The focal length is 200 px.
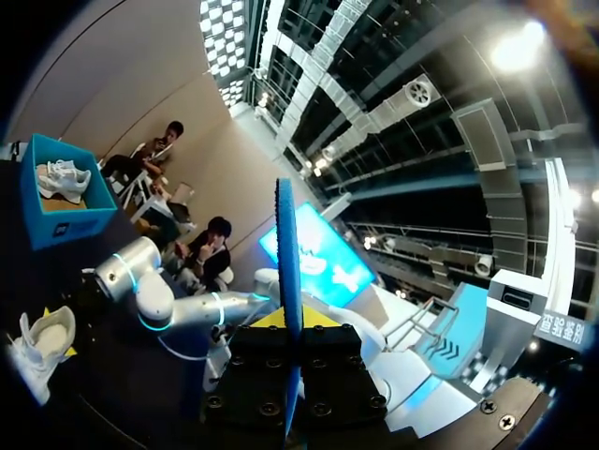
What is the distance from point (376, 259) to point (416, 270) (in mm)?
1721

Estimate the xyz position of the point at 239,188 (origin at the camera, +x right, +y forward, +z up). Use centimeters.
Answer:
(-65.6, 212.8, 45.5)

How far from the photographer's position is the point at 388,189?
16.294 ft

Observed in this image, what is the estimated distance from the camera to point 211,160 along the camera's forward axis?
6.874 ft

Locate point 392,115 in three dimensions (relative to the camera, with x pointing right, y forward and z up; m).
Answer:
(1.880, 3.133, 2.251)

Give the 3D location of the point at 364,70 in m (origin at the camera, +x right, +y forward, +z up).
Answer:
(1.426, 3.043, 3.381)

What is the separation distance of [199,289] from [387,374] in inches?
56.40

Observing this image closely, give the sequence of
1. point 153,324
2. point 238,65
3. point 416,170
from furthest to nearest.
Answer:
point 238,65
point 416,170
point 153,324

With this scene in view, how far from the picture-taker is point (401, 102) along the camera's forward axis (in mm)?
2752

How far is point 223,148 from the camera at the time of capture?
2138mm

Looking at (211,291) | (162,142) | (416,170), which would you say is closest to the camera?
(211,291)

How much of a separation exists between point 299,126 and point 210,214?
17.181 ft

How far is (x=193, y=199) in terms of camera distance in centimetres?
201.8

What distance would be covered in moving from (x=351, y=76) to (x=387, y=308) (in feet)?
15.781

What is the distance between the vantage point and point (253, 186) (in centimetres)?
215.9

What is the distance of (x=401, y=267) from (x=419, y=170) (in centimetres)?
368.8

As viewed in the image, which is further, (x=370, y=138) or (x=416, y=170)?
(x=370, y=138)

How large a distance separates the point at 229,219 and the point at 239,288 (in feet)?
2.452

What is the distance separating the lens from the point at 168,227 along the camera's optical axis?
1.643 m

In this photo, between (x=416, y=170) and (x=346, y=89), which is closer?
(x=346, y=89)

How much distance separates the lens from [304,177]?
25.407 feet

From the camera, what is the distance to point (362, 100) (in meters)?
3.723

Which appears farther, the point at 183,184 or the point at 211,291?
the point at 183,184
